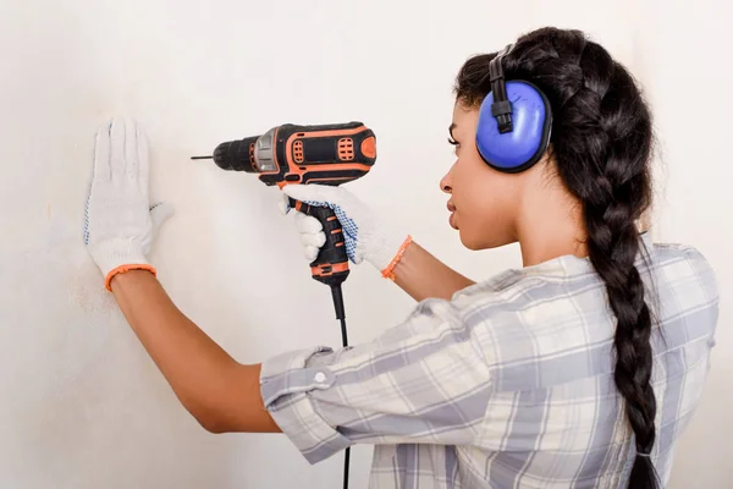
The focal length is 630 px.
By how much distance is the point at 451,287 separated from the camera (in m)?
1.21

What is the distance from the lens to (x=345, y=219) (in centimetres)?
112

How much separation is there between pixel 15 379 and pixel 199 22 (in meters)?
0.66

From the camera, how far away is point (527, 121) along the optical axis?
2.51ft

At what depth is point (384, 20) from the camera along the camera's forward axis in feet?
4.72

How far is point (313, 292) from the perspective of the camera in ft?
4.44

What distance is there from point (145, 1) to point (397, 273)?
0.64 meters

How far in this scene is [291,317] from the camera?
1.32 m

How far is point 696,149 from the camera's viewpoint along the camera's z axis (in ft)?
5.00

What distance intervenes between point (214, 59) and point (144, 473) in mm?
733

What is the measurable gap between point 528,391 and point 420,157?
89cm

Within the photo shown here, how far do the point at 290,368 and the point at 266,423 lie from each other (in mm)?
83

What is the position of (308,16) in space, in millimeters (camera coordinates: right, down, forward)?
(-120, -471, 1291)

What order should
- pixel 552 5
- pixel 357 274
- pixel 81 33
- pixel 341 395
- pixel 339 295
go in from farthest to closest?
pixel 552 5
pixel 357 274
pixel 339 295
pixel 81 33
pixel 341 395

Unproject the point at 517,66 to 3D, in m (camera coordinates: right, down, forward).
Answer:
(0.20, -0.23, 0.82)

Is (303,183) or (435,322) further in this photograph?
(303,183)

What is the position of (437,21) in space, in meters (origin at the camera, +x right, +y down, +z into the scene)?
(0.18, -0.55, 1.53)

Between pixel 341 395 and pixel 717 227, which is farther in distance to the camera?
pixel 717 227

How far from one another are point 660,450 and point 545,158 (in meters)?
0.43

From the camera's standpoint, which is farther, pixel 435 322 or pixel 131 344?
pixel 131 344

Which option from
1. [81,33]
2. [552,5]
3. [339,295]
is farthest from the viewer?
[552,5]

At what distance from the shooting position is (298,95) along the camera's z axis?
130 centimetres

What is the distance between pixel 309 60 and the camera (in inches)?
51.4
